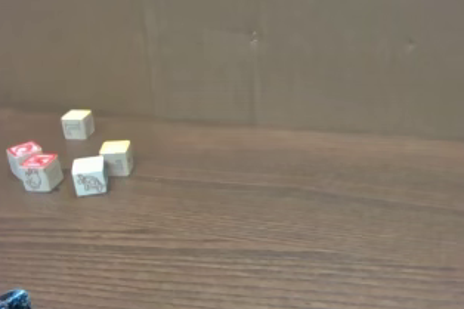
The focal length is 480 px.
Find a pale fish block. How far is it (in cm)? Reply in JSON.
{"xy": [42, 179], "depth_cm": 50.0}
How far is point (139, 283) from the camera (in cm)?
37.8
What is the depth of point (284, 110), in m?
0.637
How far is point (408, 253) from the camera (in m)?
0.402
